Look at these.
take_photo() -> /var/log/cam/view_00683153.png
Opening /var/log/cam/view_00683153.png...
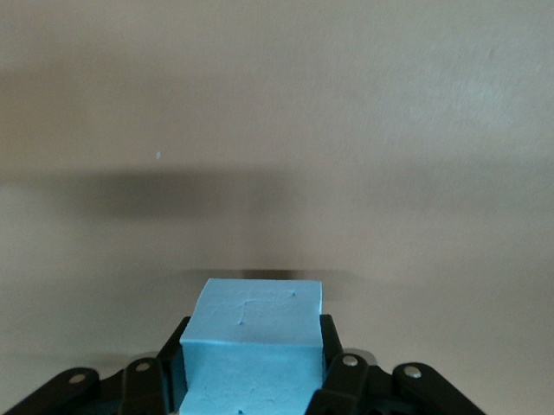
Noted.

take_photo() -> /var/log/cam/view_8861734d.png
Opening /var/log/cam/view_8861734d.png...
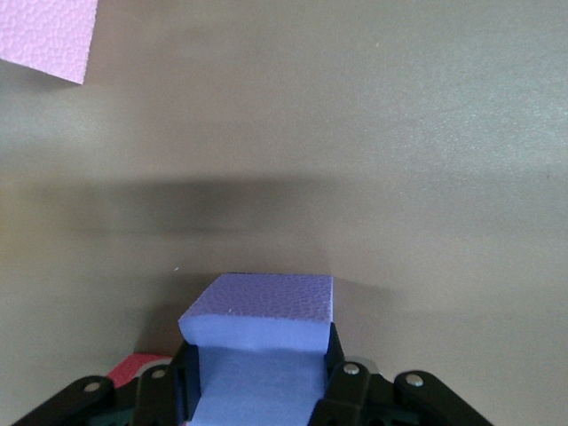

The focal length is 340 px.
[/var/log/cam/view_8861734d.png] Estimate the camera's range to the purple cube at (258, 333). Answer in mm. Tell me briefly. 131 mm from the camera.
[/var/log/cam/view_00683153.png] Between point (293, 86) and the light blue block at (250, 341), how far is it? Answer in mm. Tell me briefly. Around 136 mm.
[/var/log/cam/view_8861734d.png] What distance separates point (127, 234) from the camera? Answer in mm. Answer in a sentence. It's roughly 200 mm from the lens.
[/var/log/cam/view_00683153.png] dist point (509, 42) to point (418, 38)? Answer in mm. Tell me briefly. Straight line: 47 mm.
